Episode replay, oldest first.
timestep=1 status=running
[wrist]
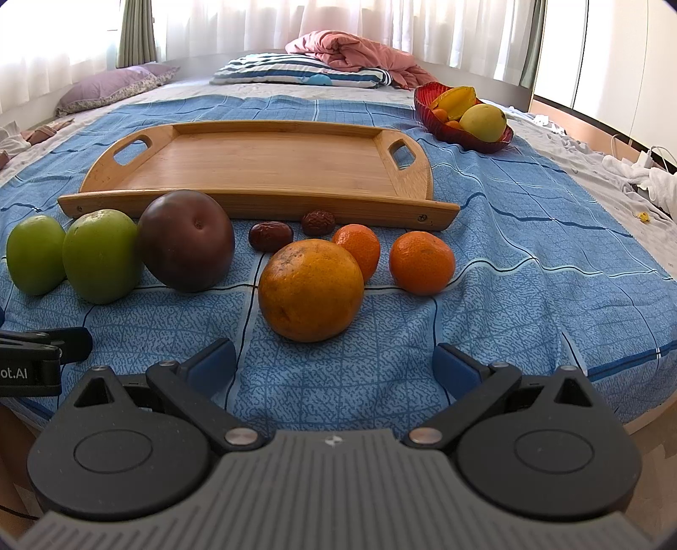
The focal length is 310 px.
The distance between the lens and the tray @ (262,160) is 33.5 cm.
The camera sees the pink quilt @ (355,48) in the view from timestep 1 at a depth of 99.3 cm.
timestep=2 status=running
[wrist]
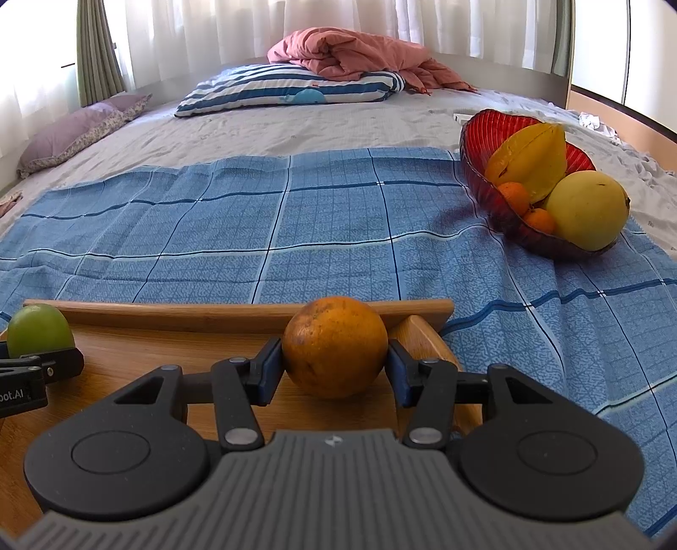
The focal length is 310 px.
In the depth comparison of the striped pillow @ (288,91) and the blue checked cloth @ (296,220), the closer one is the blue checked cloth.
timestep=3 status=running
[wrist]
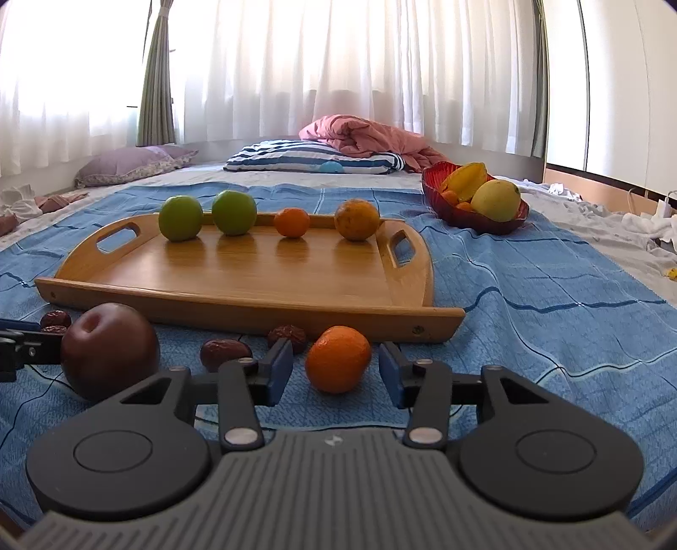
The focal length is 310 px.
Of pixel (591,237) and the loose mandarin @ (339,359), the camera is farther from pixel (591,237).
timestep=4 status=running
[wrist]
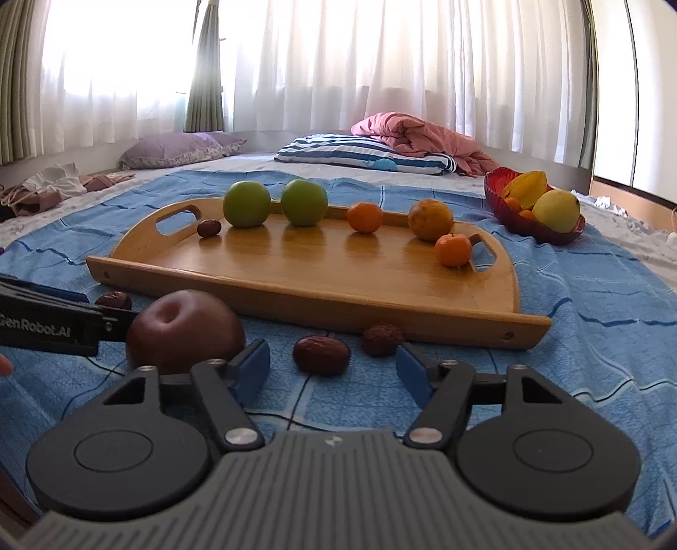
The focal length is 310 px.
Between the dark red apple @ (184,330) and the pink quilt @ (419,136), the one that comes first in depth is the dark red apple.
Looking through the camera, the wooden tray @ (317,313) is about 19.8 cm away.
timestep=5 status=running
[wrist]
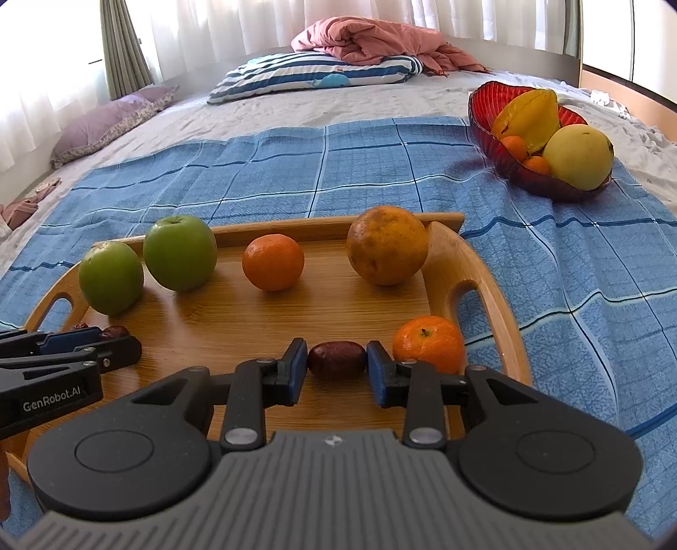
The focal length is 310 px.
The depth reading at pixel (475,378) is 8.0 cm.
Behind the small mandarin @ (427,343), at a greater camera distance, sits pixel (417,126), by 28.9 cm.
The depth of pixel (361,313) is 19.8 cm.
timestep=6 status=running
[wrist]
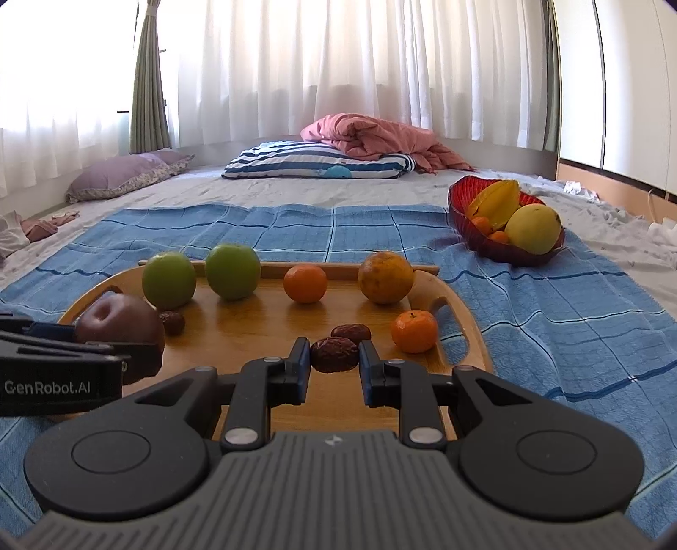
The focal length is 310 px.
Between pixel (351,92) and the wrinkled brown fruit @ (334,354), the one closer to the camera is the wrinkled brown fruit @ (334,354).
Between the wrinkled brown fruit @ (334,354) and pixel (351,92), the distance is 162.6 cm.
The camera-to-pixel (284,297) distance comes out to 32.0 cm.
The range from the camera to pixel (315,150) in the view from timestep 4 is 118.0 cm.
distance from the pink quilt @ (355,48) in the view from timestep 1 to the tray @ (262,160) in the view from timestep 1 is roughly 99.0 cm
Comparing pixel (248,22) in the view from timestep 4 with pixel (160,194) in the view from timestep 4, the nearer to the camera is pixel (160,194) in the view from timestep 4.
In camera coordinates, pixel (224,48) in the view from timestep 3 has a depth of 142.9 cm.
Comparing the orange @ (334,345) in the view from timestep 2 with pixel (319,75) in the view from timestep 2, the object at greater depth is pixel (319,75) in the view from timestep 2.
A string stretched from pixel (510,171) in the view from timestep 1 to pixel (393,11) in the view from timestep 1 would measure 146.8 cm.
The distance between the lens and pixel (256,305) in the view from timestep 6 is 30.6 cm.
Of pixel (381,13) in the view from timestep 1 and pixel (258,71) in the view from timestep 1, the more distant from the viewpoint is pixel (381,13) in the view from timestep 1.
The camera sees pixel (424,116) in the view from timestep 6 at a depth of 144.6 cm.
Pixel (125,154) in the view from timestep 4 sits 122.3 cm from the camera.
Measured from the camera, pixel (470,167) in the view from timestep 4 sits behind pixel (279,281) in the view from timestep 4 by 111.3 cm.
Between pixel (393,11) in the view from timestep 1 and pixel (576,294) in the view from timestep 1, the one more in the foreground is pixel (576,294) in the view from timestep 1.
